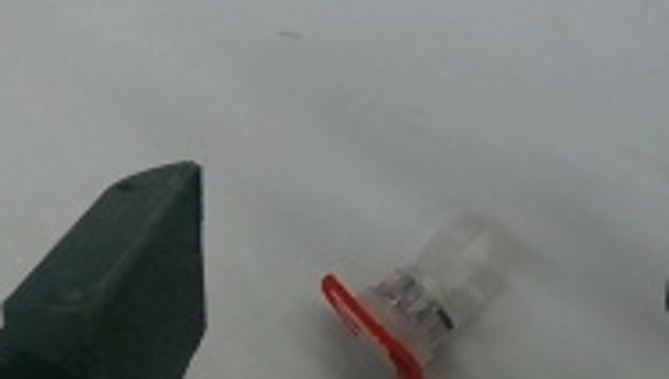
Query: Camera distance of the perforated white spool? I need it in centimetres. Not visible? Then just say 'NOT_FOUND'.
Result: NOT_FOUND
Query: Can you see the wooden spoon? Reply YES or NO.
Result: NO
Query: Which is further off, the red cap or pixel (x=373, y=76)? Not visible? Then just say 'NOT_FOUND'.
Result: Pixel (x=373, y=76)
